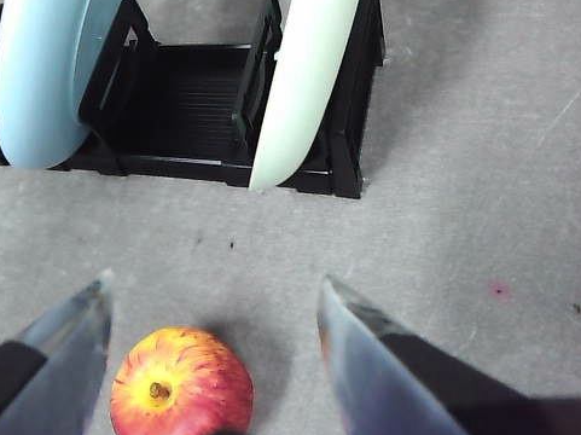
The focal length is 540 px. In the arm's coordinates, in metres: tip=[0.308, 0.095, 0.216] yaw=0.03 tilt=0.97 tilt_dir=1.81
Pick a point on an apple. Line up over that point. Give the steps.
Apple: pixel (181, 387)
Going straight down, the gripper lands at: (321, 427)
Gap right in the picture ~ -0.059 m
Gap up in the picture ~ 0.010 m
Picture right, in the arm's axes = (cos(yaw), sin(yaw)) = (cos(0.03), sin(0.03)) = (1.000, 0.030)
Picture up, in the arm's axes = (-sin(yaw), cos(yaw)) = (-0.030, 1.000)
Move = gap right * picture right + gap up * picture up = -0.059 * (1.000, 0.030) + 0.010 * (-0.030, 1.000) = (-0.059, 0.008) m
New position = tip + move = (0.308, 0.095) + (-0.059, 0.008) = (0.249, 0.103) m
Distance to move = sqrt((-0.059)**2 + 0.008**2) = 0.060 m
Lined up before the move (within 0.02 m)? 0.060 >= 0.02, so no
